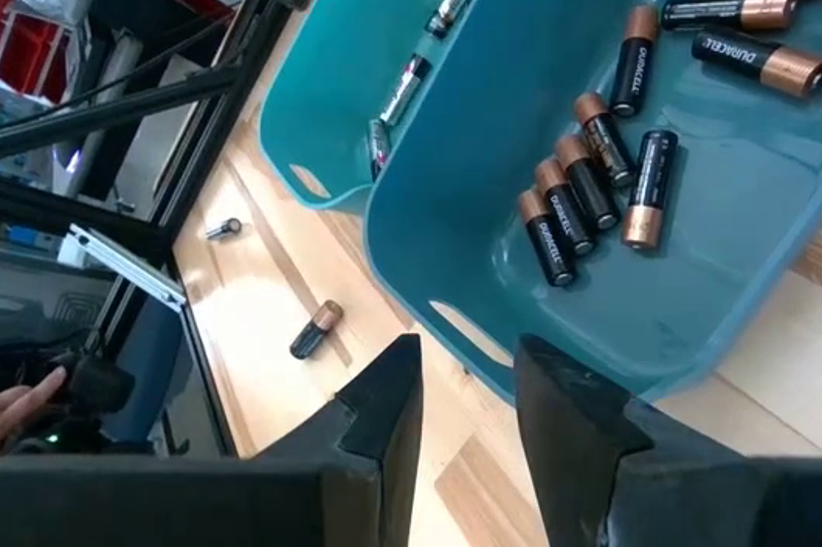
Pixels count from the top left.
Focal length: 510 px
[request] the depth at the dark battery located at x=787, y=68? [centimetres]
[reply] It's 17.9 centimetres away.
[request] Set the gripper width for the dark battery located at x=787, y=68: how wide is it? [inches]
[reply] My estimate is 0.5 inches.
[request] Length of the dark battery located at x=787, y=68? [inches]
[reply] My estimate is 1.9 inches.
